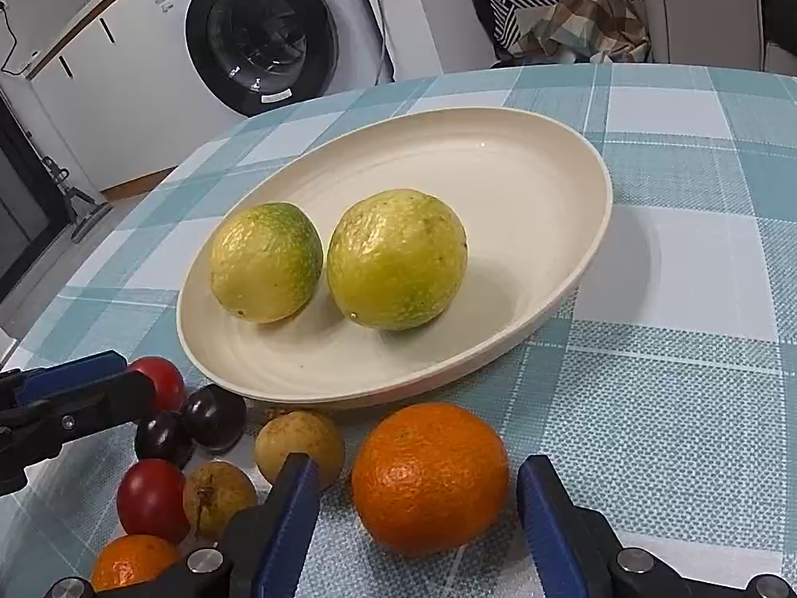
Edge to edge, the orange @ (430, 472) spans 4 cm.
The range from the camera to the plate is 21 cm.
